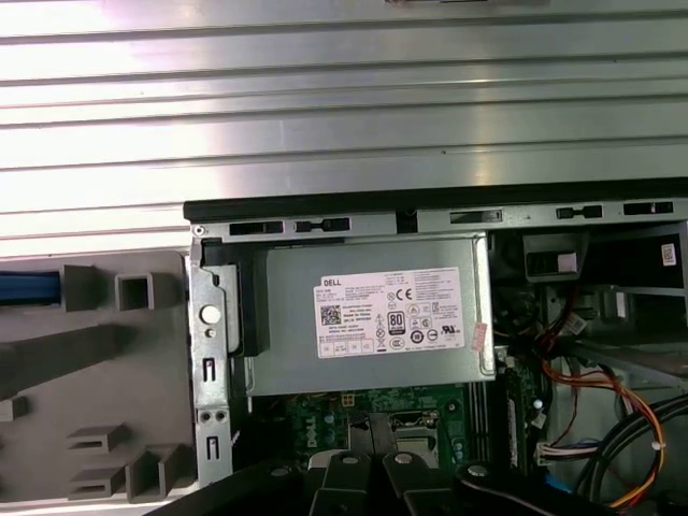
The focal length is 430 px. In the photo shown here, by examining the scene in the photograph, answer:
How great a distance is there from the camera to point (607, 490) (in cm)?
36.0

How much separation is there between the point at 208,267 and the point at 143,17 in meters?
0.31

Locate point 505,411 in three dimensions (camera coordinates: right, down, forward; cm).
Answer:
(13.3, 12.2, 34.8)

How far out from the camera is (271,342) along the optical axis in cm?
22.0

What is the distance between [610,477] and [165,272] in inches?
16.76

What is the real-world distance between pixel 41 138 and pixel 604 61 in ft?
1.72

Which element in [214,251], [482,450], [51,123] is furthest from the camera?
[51,123]

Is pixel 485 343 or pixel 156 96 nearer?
pixel 485 343

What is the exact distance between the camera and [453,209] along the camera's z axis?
21.6cm

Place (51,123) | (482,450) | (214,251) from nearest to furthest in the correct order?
(214,251) < (482,450) < (51,123)

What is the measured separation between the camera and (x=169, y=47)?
38.4 centimetres

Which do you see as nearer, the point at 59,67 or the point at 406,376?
the point at 406,376

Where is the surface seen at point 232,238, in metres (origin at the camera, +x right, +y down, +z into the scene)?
(-0.056, -0.013, 0.212)

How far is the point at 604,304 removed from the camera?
37.2 cm

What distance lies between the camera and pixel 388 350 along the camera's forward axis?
0.730 ft

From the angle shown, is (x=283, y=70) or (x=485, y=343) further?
(x=283, y=70)

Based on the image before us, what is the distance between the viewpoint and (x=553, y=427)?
0.35 m

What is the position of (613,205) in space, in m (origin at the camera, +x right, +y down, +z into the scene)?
(0.139, -0.030, 0.219)

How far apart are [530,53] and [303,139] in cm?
22.7

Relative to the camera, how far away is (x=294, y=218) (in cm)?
21.4

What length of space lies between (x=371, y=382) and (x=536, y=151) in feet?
0.94

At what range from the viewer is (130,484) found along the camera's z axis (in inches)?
12.90

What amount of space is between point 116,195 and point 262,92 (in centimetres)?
16.1
